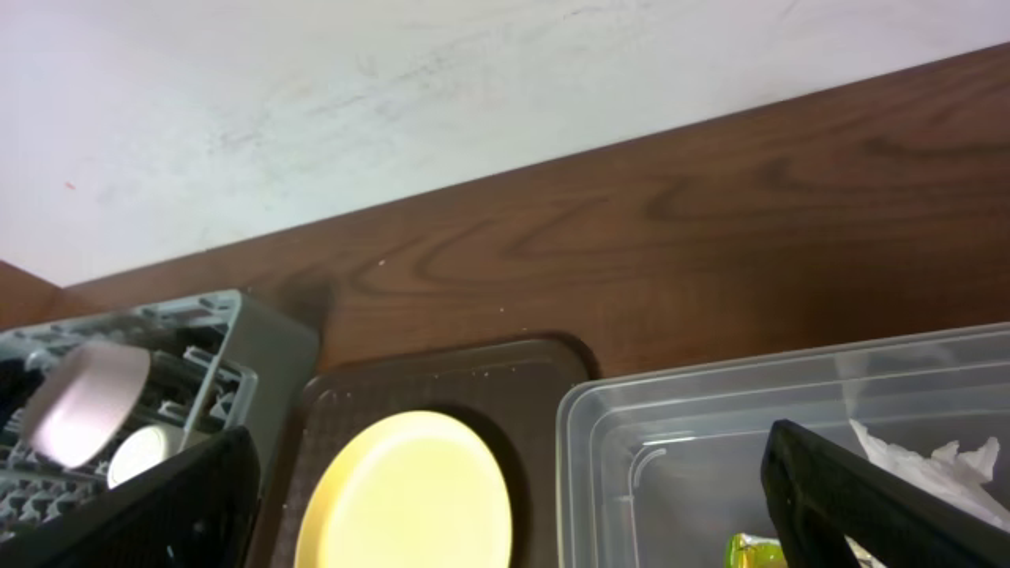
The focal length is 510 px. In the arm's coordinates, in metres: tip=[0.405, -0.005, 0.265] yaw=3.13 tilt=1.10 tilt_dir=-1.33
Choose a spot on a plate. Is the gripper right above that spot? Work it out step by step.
Plate: at (403, 489)
Where the gripper would land: below the picture
Error right in the picture: about -0.215 m
Error up in the picture: about 0.071 m
Picture right, in the arm's axes = (cos(yaw), sin(yaw)) = (cos(3.13), sin(3.13)) = (-1.000, 0.012)
Picture up, in the arm's axes = (-sin(yaw), cos(yaw)) = (-0.012, -1.000)
Move = error right * picture right + error up * picture up = -0.215 * (-1.000, 0.012) + 0.071 * (-0.012, -1.000) = (0.214, -0.074) m
Goal = tip + move = (0.405, -0.005) + (0.214, -0.074) = (0.619, -0.079) m
Length of the move = sqrt(0.214^2 + (-0.074)^2) = 0.226 m
Lined up (within 0.02 m)? 0.226 >= 0.02, so no
